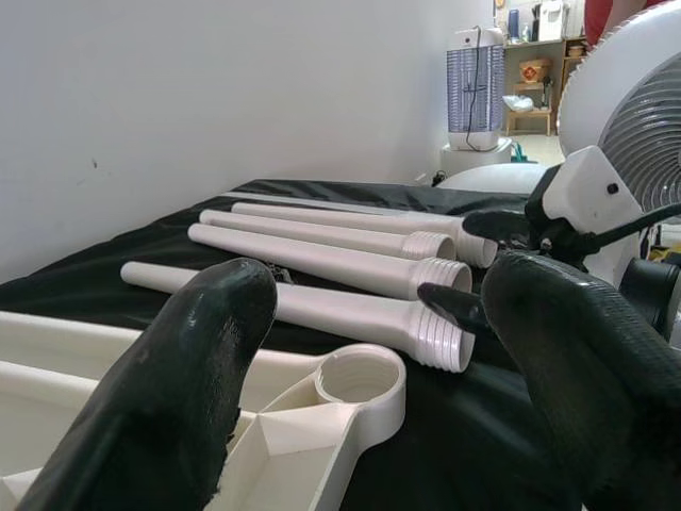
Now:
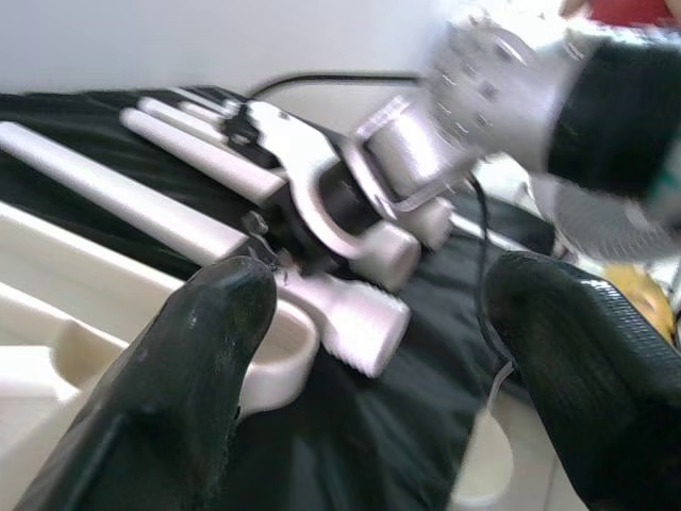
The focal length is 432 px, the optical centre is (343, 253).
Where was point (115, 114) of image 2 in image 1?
[185, 232]
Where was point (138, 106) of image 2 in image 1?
[200, 220]
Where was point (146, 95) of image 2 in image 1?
[203, 207]
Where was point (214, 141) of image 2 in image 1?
[270, 226]
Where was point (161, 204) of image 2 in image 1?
hidden
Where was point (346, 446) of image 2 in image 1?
[461, 459]
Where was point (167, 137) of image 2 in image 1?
[232, 236]
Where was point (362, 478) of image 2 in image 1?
[484, 484]
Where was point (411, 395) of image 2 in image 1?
[510, 398]
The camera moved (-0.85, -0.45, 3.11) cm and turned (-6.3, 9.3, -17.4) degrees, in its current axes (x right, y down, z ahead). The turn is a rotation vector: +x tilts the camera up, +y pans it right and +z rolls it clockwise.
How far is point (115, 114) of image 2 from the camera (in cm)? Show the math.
Match in image 1: (185, 232)
Lens distortion: small
With the camera's turn undone = (185, 232) rotated by (6.3, -9.3, 17.4) degrees = (120, 119)
Disparity in x = 120 − 115 = 5 px, too small to triangulate
Depth by eye ≈ 50.6 cm
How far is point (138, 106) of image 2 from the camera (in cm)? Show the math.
Match in image 1: (200, 220)
Lens distortion: small
With the camera's turn undone = (200, 220) rotated by (6.3, -9.3, 17.4) degrees = (140, 112)
Disparity in y = 112 − 106 = 6 px, too small to triangulate
Depth by eye ≈ 54.6 cm
